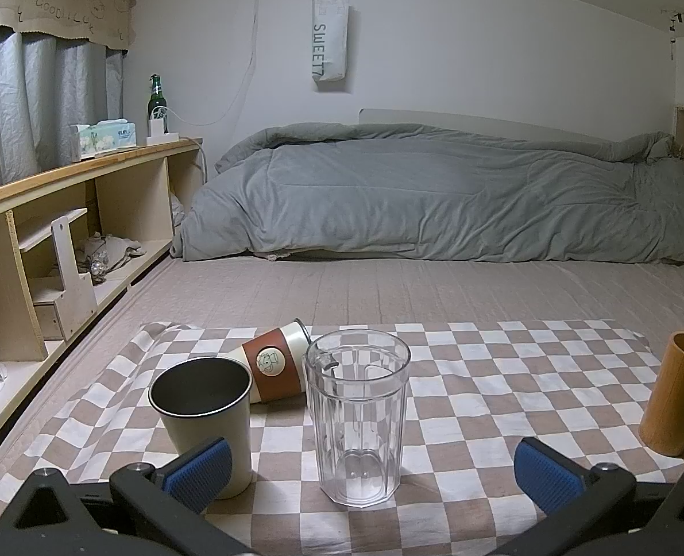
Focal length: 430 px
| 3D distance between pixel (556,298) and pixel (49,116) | 145.6 centimeters |
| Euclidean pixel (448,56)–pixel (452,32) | 10.1 centimeters |
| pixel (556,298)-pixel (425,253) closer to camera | pixel (556,298) |
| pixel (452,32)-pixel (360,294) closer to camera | pixel (360,294) |
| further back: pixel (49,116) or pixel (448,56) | pixel (448,56) |
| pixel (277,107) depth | 143.5 centimeters |
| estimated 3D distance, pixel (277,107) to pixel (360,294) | 85.2 centimeters |
